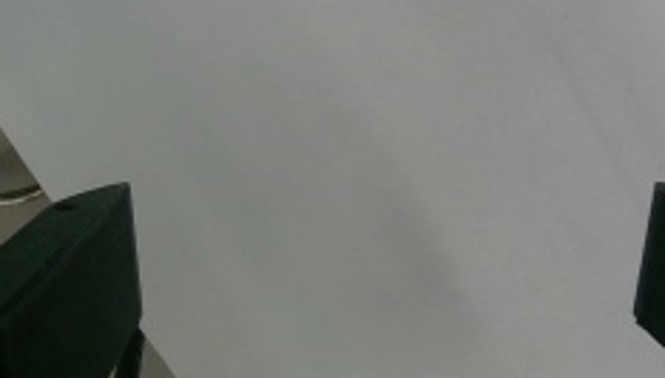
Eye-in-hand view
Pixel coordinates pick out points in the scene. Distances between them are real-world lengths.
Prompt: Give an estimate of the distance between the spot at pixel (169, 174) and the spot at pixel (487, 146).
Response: Roughly 0.104m.

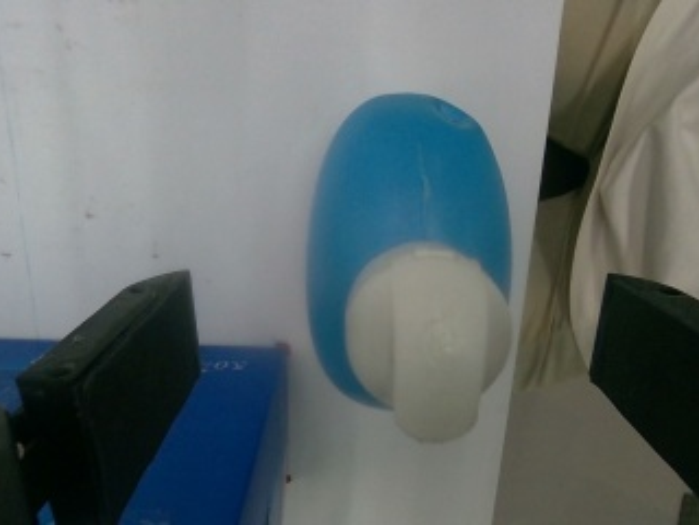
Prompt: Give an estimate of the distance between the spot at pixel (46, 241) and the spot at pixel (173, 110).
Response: Roughly 0.108m.

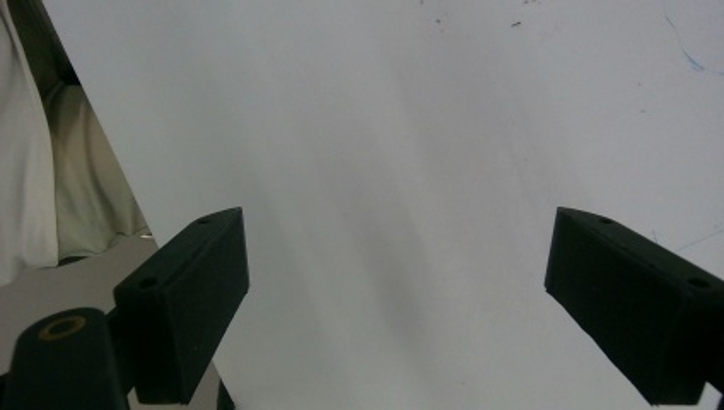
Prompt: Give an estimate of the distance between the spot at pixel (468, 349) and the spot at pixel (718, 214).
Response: Roughly 0.155m.

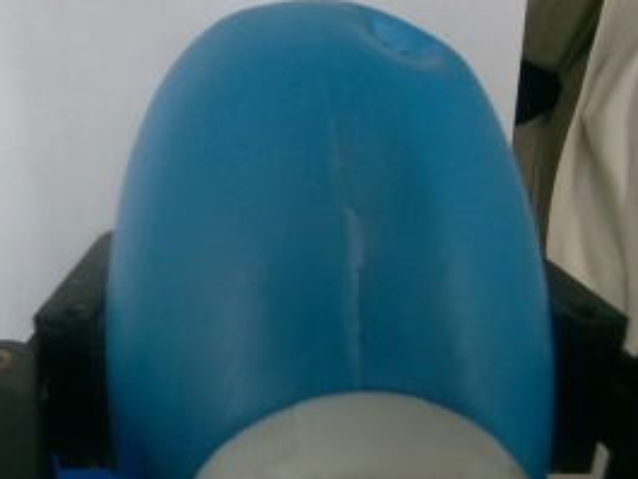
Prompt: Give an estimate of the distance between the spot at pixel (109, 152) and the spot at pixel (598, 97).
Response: Roughly 0.306m.

